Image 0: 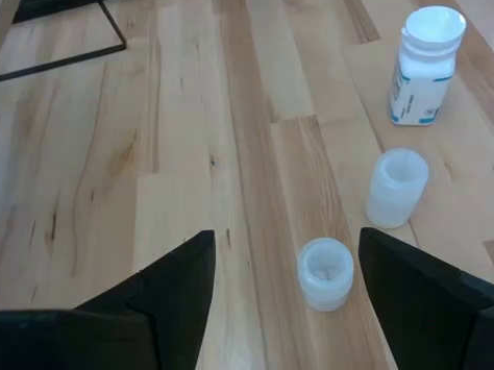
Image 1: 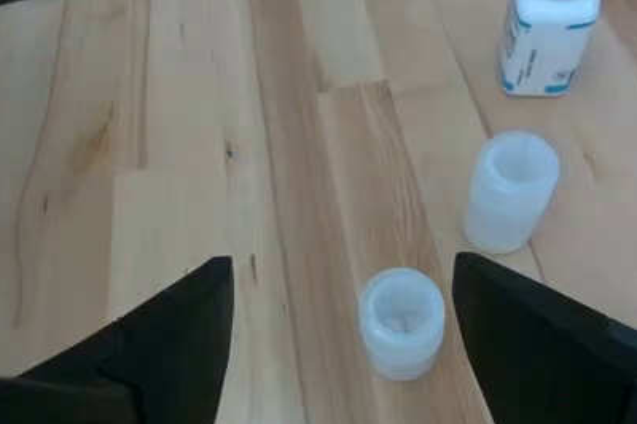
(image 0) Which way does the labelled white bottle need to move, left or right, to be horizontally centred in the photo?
left
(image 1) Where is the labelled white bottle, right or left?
right
